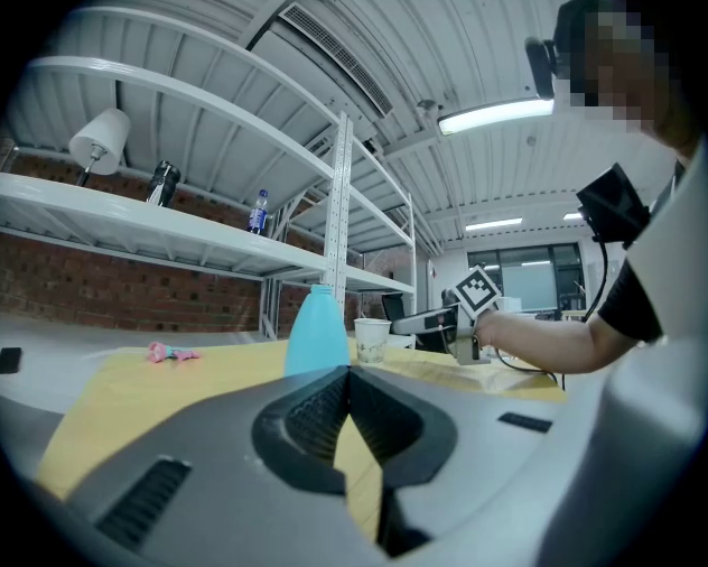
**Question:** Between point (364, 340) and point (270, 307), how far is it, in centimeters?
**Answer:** Estimated: 88.3 centimeters.

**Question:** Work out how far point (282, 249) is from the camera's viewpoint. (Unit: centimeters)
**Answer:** Looks like 47.9 centimeters.

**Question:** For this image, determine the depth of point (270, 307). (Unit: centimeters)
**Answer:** The camera is 99.3 centimeters from point (270, 307).

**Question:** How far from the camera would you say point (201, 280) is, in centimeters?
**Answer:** About 73.4 centimeters.

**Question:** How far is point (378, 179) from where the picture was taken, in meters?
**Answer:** I'd estimate 1.205 meters.

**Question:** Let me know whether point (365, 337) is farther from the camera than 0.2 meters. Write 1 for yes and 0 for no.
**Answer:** 1

